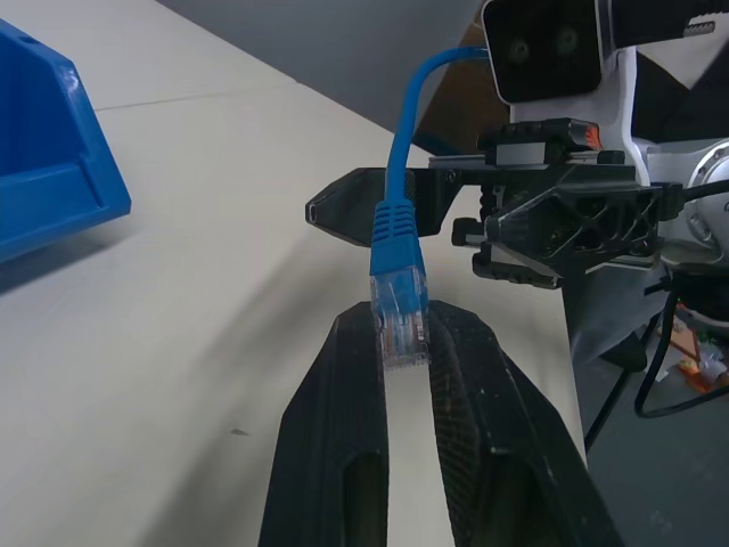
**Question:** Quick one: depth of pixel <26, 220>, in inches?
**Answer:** 6.6 in.

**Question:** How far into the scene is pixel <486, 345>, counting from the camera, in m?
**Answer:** 0.076 m.

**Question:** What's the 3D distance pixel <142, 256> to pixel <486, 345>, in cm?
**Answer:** 20.2 cm.

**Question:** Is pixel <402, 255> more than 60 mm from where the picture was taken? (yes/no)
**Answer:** Yes.

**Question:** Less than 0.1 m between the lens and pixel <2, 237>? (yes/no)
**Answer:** No.

